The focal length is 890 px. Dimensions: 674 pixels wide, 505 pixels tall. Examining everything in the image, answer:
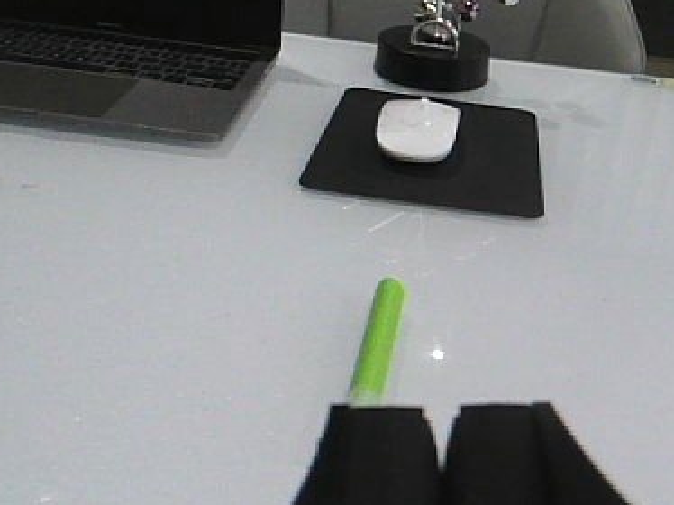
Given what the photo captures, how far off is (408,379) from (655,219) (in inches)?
10.18

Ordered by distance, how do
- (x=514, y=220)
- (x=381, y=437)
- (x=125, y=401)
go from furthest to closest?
(x=514, y=220), (x=125, y=401), (x=381, y=437)

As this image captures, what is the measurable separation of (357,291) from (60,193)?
0.199 meters

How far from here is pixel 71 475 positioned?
0.353 metres

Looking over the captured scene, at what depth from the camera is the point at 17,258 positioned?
19.18 inches

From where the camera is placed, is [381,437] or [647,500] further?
[647,500]

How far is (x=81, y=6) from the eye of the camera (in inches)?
32.00

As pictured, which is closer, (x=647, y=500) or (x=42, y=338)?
(x=647, y=500)

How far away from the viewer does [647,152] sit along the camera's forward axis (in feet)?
2.245

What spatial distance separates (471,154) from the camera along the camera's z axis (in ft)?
2.128

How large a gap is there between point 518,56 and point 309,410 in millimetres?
719

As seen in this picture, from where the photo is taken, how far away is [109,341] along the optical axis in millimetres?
428

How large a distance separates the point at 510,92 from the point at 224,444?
0.511m

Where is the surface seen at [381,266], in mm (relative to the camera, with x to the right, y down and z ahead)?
(25, 8, 503)

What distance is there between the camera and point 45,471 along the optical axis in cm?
35.4

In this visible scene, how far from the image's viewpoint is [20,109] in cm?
64.1

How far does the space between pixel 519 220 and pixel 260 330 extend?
0.206 m

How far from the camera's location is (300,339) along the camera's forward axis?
437mm

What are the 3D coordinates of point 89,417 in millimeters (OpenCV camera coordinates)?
(-101, 68, 382)

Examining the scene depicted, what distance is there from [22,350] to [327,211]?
20.4cm

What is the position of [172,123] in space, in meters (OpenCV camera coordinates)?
(-0.115, -0.091, 0.639)

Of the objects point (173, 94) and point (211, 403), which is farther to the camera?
point (173, 94)

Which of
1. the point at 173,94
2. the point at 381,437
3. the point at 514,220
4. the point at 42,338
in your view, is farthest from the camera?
the point at 173,94
